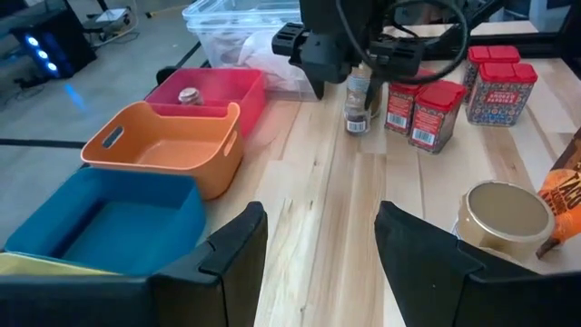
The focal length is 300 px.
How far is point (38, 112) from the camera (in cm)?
257.2
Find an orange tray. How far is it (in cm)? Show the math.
Position in the image: (146, 142)
Edge pixels: (112, 119), (241, 157)
Size in the image = sqrt((241 - 112)**2 + (157 - 119)**2) = 134 px
Real size ~ 21.6 cm
Distance from the camera = focal length * real size / size in the image = 300 * 21.6 / 134 = 48.4 cm
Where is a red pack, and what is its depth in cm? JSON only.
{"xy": [438, 99], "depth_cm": 38.3}
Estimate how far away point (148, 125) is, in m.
0.499
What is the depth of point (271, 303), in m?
0.304
